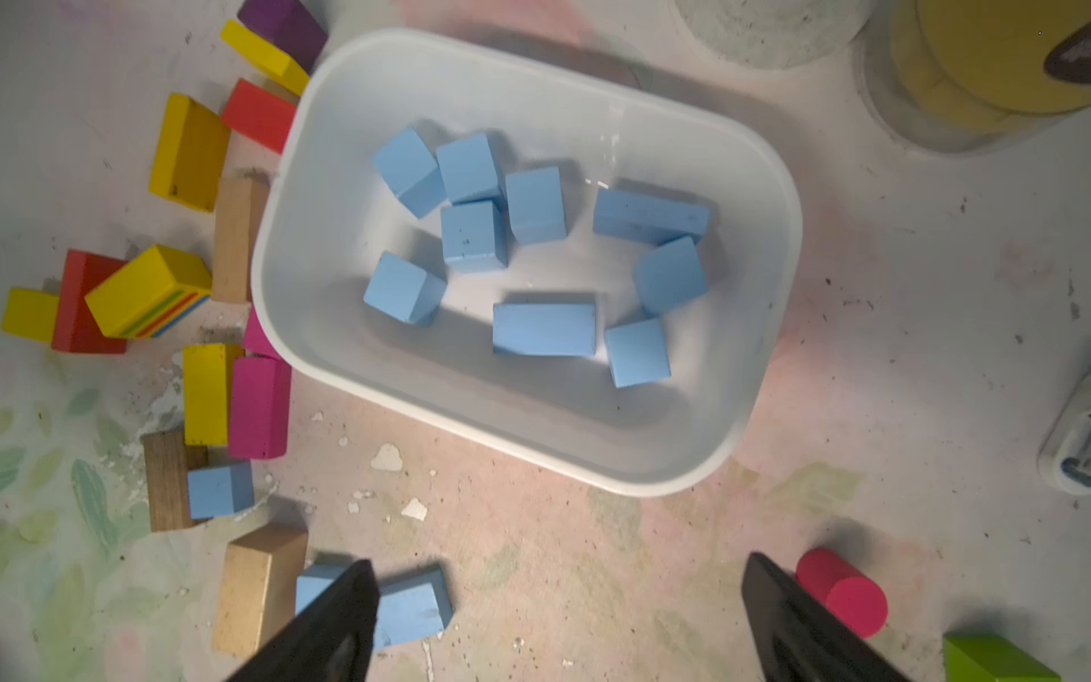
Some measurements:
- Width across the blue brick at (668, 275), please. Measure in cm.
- 3.5 centimetres
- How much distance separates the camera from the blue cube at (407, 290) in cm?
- 21.8 centimetres
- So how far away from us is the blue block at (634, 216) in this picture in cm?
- 20.8 centimetres
